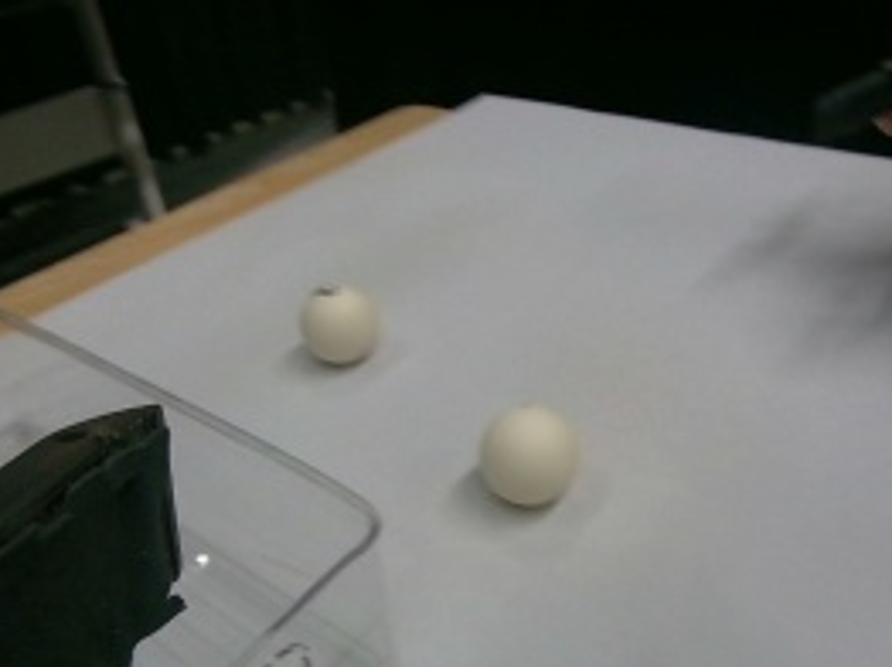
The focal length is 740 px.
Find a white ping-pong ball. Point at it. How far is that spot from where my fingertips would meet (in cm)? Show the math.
Where the fingertips would meet: pixel (532, 458), depth: about 11.4 cm
White ping-pong ball: pixel (526, 444), depth: about 28.5 cm
Forward = object depth - fingertip depth = 28.5 - 11.4 = 17.1 cm
Right of the fingertips: about 1.2 cm
Down from the fingertips: about 0.6 cm
Straight-line distance = sqrt(forward^2 + right^2 + down^2) = sqrt(17.1^2 + 1.2^2 + 0.6^2) = 17.2 cm
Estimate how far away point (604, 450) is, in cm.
32.9
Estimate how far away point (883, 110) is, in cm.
40.0
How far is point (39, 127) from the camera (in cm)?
168.1
